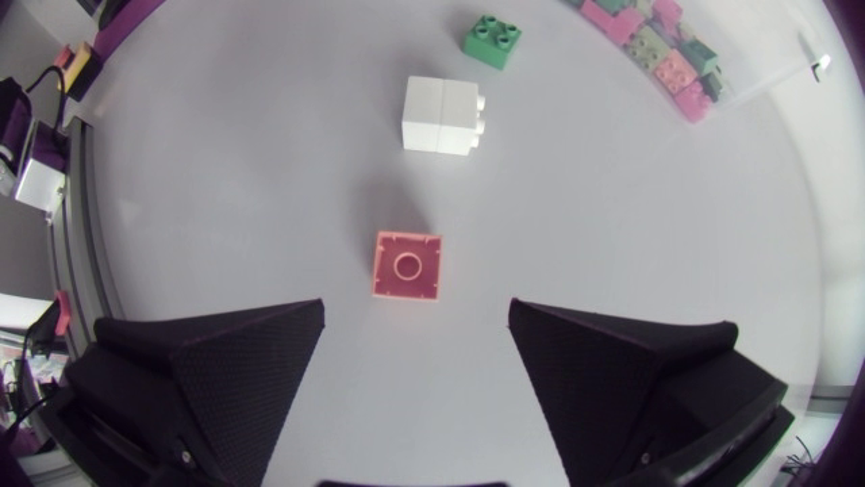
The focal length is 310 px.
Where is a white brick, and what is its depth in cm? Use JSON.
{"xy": [442, 115], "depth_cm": 15.0}
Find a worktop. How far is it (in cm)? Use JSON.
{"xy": [676, 244], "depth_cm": 16.9}
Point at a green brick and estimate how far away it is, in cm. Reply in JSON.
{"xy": [492, 38], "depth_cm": 17.7}
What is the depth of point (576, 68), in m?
0.20
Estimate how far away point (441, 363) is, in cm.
15.6
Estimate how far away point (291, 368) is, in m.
0.09
